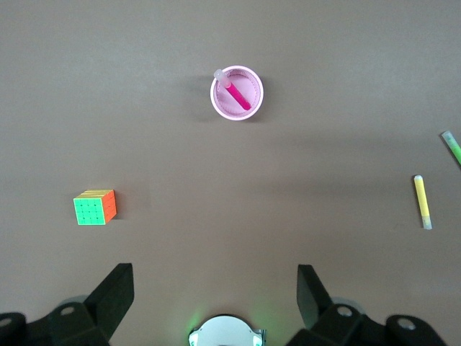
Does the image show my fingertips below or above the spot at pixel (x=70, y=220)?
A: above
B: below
B: below
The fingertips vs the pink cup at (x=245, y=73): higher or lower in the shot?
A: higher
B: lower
B: lower
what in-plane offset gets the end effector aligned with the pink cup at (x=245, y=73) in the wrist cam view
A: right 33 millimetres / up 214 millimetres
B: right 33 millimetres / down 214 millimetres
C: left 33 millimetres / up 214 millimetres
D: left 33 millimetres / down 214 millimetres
A: right 33 millimetres / up 214 millimetres
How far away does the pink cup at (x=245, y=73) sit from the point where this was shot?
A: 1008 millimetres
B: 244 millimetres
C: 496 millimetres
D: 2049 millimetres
C: 496 millimetres
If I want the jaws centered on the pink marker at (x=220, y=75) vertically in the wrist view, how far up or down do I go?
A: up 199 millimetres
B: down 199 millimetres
A: up 199 millimetres
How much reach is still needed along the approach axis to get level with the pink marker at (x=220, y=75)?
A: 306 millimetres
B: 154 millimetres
A: 306 millimetres
